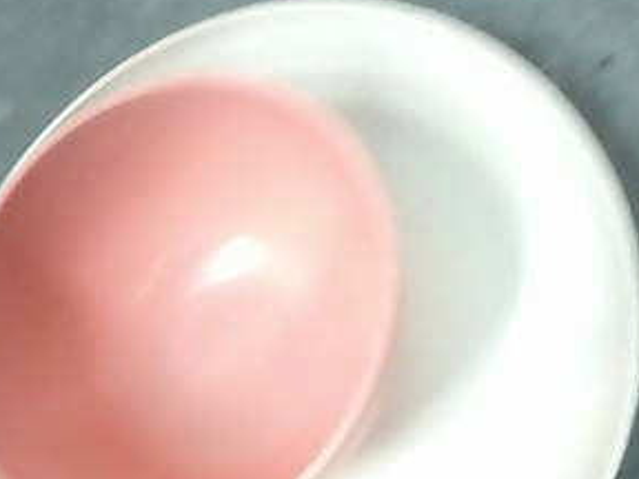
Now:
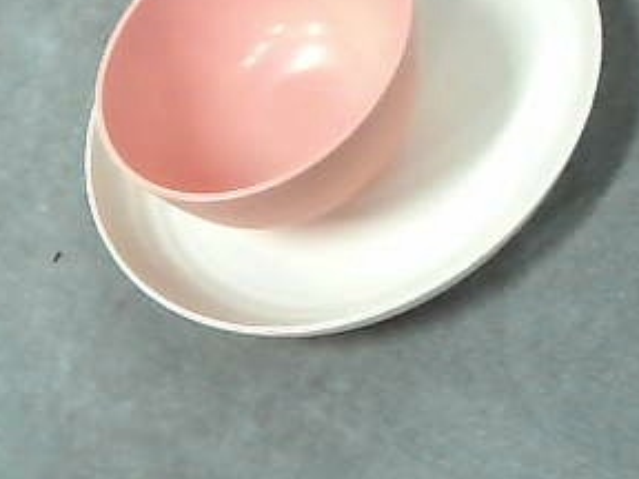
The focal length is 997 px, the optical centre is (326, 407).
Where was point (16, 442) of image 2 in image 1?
out of view
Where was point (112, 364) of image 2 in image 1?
out of view
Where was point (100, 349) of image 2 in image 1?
out of view
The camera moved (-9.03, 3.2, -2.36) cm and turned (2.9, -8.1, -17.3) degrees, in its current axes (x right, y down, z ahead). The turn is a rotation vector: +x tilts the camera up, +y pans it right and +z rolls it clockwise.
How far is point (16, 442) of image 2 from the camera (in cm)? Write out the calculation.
Match in image 1: out of view, so can't triangulate
Estimated depth ≈ 38.7 cm
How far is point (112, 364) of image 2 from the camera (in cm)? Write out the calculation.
Match in image 1: out of view, so can't triangulate
Estimated depth ≈ 38.7 cm
